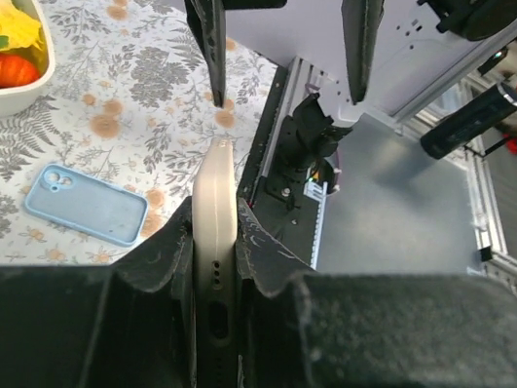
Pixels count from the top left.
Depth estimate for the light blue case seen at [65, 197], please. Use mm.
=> That's 508 mm.
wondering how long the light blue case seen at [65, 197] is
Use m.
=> I make the light blue case seen at [65, 197] about 0.153 m.
